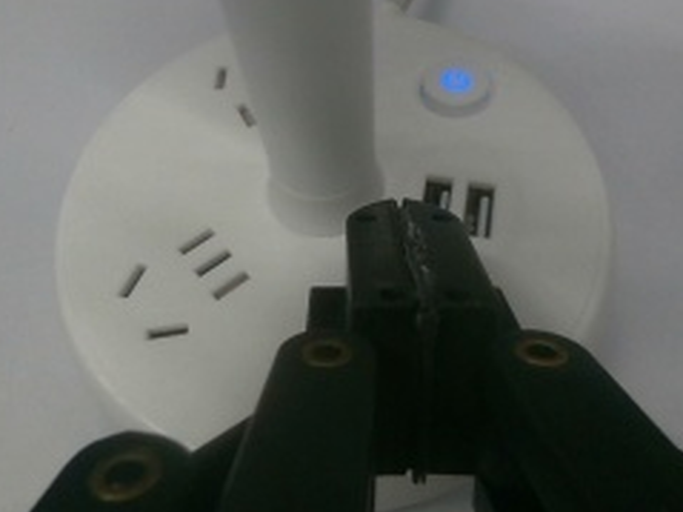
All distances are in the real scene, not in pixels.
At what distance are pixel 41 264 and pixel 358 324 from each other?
0.12m

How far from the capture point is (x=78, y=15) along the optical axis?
0.21m

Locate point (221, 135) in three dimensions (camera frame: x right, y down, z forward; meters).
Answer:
(-0.027, -0.027, 0.139)

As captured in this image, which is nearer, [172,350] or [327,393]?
[327,393]

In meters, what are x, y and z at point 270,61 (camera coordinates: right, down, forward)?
(-0.010, -0.029, 0.090)

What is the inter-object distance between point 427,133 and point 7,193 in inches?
4.67

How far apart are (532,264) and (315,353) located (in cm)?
6.1

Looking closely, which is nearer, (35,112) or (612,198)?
(612,198)

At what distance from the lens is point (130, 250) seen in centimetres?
12.6

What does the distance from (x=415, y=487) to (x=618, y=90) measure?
0.14 meters

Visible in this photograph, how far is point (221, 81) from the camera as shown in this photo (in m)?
0.15

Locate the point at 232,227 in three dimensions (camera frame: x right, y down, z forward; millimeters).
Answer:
(-22, -6, 126)

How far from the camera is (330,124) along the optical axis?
10.2cm

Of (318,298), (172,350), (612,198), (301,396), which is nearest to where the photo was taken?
(301,396)

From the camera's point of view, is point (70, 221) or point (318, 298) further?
point (70, 221)

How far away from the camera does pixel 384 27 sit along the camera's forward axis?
0.15m

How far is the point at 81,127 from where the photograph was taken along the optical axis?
0.18 m

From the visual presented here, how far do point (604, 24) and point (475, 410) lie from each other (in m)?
0.16

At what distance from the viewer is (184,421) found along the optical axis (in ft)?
0.36

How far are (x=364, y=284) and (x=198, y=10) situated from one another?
163mm

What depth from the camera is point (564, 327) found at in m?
0.11

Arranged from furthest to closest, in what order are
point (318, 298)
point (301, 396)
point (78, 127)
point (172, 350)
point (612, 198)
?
point (78, 127) → point (612, 198) → point (172, 350) → point (318, 298) → point (301, 396)

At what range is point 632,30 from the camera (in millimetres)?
192
